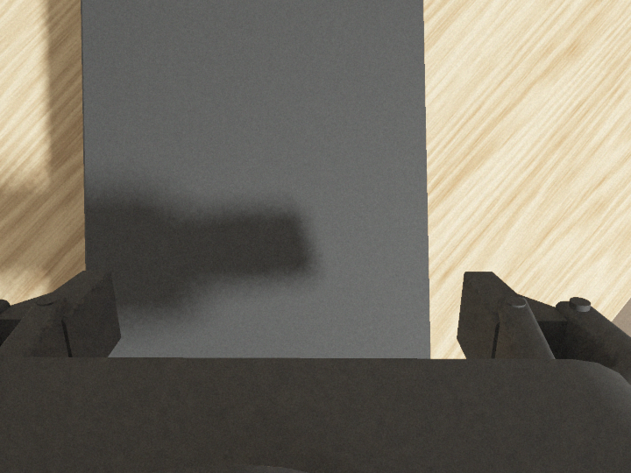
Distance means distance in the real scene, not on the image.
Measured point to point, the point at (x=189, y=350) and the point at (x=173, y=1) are 136 millimetres apart.
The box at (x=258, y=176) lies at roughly 199 millimetres from the camera.
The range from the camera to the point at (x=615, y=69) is 264 millimetres.
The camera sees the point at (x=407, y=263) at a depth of 207 millimetres.
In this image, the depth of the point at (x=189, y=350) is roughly 195 millimetres.
